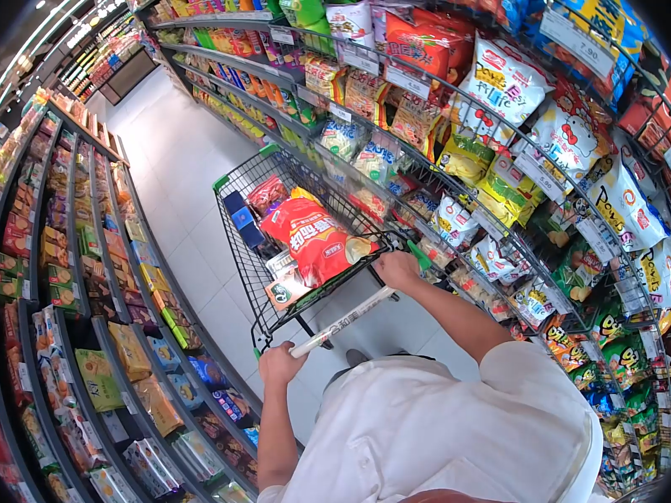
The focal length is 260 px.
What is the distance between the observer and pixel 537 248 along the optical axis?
77.3 cm

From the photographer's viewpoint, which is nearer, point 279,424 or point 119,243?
point 279,424

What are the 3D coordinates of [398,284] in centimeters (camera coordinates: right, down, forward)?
(14.5, 7.5, 58.3)

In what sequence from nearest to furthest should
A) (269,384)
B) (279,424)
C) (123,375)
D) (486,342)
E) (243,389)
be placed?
(486,342) < (279,424) < (269,384) < (123,375) < (243,389)

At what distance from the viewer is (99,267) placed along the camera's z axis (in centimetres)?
99.4

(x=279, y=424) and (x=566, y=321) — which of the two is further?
(x=566, y=321)

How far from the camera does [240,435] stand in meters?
1.005

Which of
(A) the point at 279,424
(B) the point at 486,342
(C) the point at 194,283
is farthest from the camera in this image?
(C) the point at 194,283

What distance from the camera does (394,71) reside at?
415mm

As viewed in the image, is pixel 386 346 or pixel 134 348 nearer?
pixel 134 348

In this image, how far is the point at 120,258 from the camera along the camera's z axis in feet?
4.131

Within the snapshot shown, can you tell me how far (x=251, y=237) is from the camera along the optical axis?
1.019 metres

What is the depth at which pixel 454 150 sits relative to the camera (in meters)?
0.616

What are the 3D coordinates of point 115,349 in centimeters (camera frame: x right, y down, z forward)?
(-95.4, 40.9, 74.9)

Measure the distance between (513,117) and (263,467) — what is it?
29.96 inches

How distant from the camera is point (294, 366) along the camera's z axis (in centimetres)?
58.7

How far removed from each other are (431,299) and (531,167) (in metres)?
0.327

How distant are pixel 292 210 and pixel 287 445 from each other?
0.775m

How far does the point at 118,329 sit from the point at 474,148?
1.566m

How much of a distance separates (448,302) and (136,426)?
1.085 meters

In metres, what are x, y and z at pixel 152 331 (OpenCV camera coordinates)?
(-1.017, 0.431, 1.120)

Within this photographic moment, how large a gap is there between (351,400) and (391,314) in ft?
3.616

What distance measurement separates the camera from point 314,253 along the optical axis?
2.741ft
